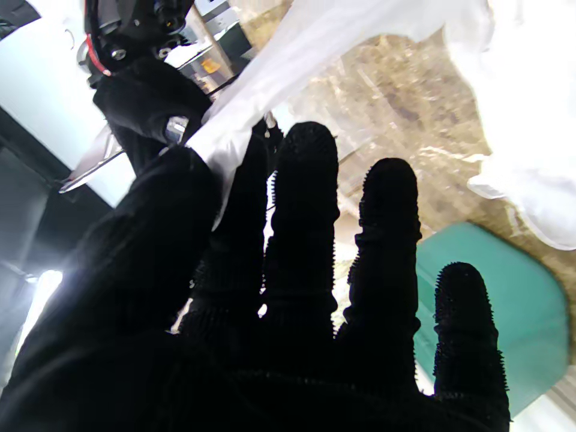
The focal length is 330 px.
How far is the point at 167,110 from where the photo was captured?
16.9 centimetres

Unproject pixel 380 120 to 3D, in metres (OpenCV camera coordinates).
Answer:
(0.124, -0.128, 0.450)

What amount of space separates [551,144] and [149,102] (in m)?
0.269

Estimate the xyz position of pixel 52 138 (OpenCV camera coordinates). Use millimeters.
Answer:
(-2666, -871, 3579)

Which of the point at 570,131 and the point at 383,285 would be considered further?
the point at 570,131

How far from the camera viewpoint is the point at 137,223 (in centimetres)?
6.7

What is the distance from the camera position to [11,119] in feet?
11.314

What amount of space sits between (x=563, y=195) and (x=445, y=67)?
137 mm

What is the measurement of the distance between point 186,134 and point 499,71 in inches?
8.75

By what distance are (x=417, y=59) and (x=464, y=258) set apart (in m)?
0.211

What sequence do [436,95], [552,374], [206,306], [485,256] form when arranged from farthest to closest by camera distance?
1. [552,374]
2. [485,256]
3. [436,95]
4. [206,306]

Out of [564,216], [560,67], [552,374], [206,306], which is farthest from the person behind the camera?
[552,374]

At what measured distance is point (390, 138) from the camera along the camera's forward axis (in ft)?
1.480

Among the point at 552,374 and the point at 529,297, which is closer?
the point at 529,297

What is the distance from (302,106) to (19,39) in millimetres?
4041

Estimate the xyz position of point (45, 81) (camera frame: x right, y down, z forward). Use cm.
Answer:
(-256.2, -142.3, 334.5)

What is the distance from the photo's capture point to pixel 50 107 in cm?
344.4

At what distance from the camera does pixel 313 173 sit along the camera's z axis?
0.106 metres

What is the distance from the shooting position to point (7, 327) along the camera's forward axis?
2.411 meters

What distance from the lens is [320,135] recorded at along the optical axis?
10.7cm

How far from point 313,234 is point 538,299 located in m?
0.322

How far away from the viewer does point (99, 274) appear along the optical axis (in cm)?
6.1

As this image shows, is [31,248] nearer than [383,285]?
No
